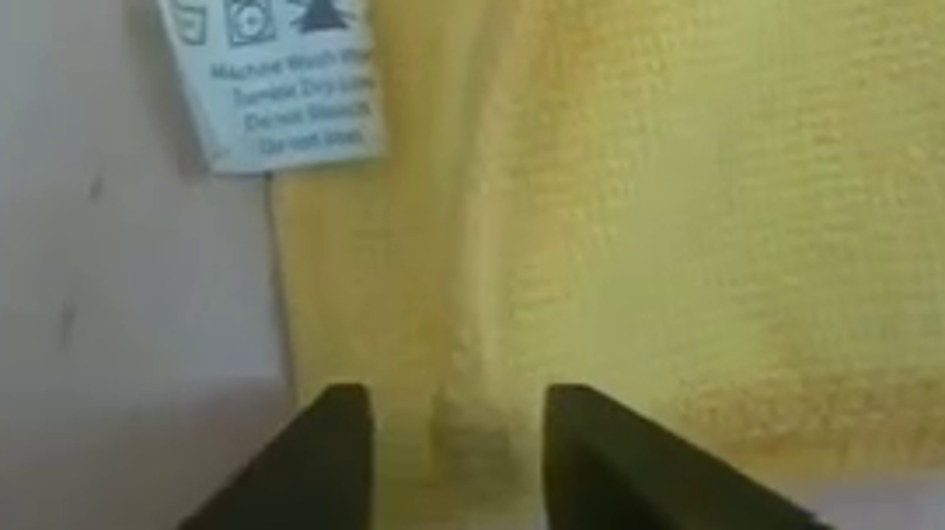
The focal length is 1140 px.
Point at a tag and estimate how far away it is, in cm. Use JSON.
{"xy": [273, 67], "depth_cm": 12.1}
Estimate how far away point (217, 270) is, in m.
0.122
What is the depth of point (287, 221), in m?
0.123
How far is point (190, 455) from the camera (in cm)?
11.8
